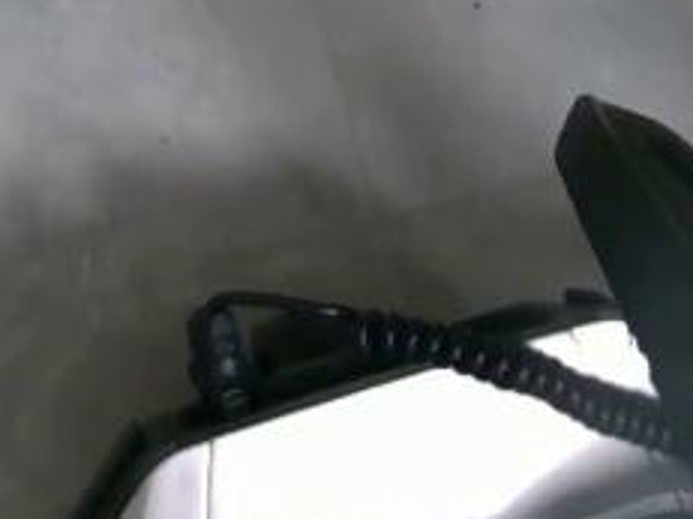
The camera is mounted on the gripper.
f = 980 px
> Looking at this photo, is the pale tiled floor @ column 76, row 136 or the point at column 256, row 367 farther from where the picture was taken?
the pale tiled floor @ column 76, row 136
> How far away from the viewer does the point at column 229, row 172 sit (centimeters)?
around 67.3 centimeters
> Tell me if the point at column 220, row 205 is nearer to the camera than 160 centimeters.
yes
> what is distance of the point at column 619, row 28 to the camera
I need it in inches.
around 29.2 inches
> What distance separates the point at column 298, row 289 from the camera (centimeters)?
around 69.2 centimeters
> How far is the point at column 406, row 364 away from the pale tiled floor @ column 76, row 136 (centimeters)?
around 30.1 centimeters
